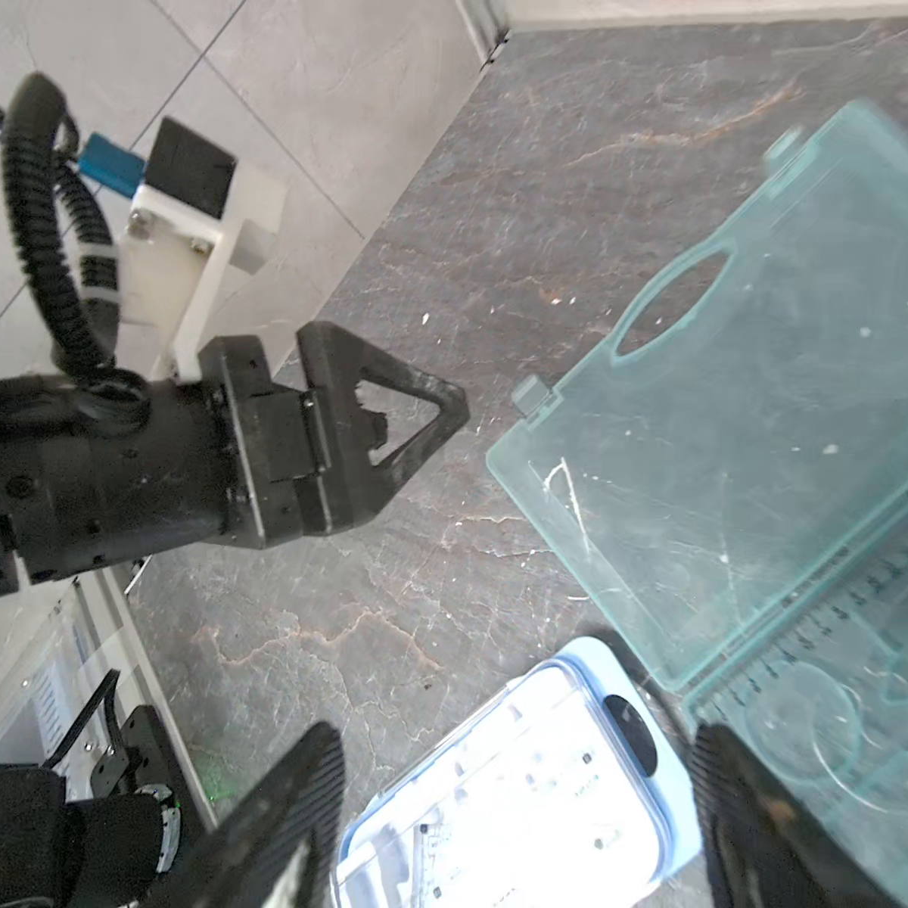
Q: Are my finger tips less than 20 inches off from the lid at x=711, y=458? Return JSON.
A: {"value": true}
